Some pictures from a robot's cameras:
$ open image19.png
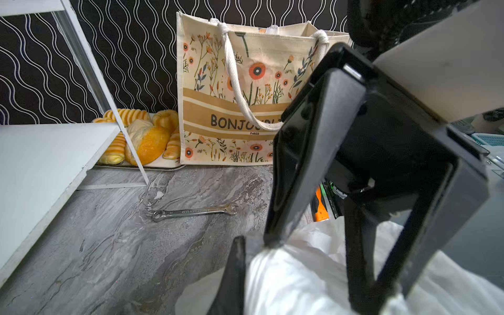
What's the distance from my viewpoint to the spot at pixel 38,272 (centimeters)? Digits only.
29.0
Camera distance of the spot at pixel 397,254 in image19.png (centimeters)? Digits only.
7.6
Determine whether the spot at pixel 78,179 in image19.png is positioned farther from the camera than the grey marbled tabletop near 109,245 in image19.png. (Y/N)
N
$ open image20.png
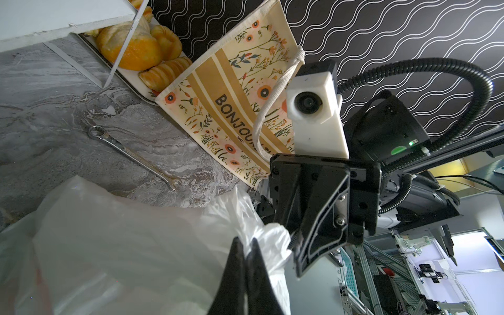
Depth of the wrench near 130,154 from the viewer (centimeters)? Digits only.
32.1
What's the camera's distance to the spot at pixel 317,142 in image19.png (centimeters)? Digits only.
7.5
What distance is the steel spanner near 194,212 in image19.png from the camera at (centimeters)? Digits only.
37.9
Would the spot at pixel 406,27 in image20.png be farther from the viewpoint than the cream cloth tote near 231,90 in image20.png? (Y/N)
Y
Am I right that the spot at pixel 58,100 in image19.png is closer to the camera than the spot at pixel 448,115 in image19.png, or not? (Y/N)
N
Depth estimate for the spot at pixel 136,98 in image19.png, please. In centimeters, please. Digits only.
65.8
